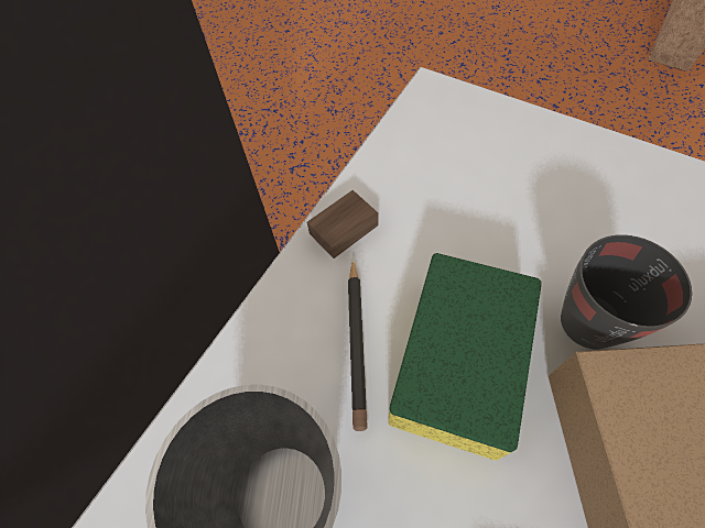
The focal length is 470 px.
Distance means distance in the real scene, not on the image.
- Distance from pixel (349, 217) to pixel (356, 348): 96 millimetres
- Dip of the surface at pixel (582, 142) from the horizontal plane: 0 deg
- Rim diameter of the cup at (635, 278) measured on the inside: 55 millimetres
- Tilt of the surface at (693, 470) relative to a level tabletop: 0 deg
